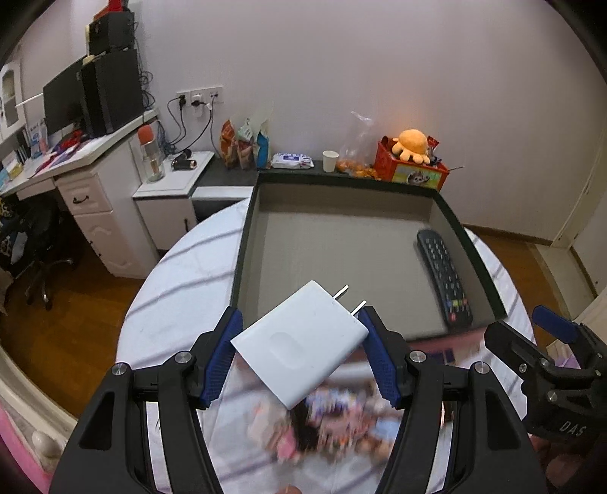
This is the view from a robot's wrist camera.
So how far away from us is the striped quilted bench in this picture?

I can't find the striped quilted bench in this picture.

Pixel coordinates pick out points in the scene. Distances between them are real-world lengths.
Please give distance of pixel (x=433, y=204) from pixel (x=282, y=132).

around 90.9 cm

